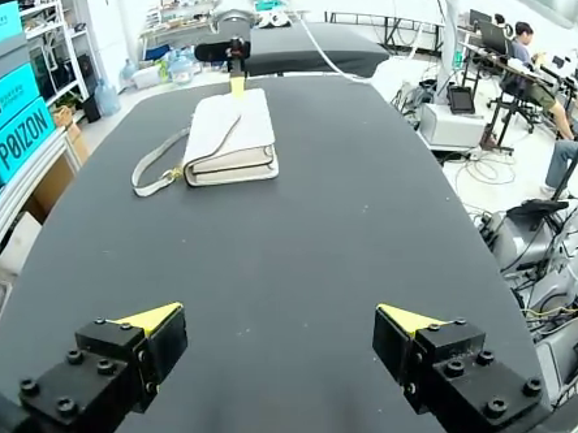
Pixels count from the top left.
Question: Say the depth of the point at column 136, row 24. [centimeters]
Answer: 341.0 cm.

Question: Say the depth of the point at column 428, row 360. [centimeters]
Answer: 6.6 cm.

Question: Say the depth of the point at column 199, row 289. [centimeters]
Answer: 27.4 cm.

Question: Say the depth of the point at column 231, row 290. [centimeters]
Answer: 27.3 cm.

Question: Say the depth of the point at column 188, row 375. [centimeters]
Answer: 20.8 cm.

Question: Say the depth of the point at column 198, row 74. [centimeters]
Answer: 352.9 cm.

